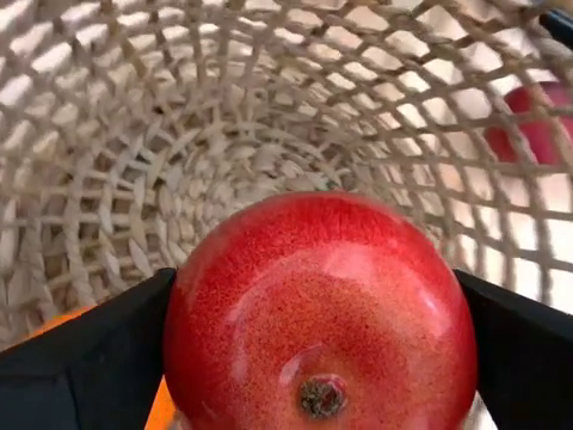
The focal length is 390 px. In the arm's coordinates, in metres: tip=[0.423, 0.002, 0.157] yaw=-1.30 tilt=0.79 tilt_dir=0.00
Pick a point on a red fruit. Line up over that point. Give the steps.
Red fruit: at (316, 313)
Going straight down, the gripper lands at: (315, 283)
Offset right in the image ≈ -0.011 m
Offset up in the image ≈ -0.014 m
Image right, in the arm's axes = (cos(yaw), sin(yaw)) = (cos(-1.30), sin(-1.30)) = (0.267, -0.964)
Image up, in the arm's axes = (-sin(yaw), cos(yaw)) = (0.964, 0.267)
Move = offset right · image right + offset up · image up = -0.011 · (0.267, -0.964) + (-0.014) · (0.964, 0.267) = (-0.016, 0.007) m
New position = tip + move = (0.423, 0.002) + (-0.016, 0.007) = (0.407, 0.009) m
Distance to move = √((-0.016)² + 0.007²) = 0.017 m
Lined up already (within 0.02 m)? 0.017 < 0.02, so yes
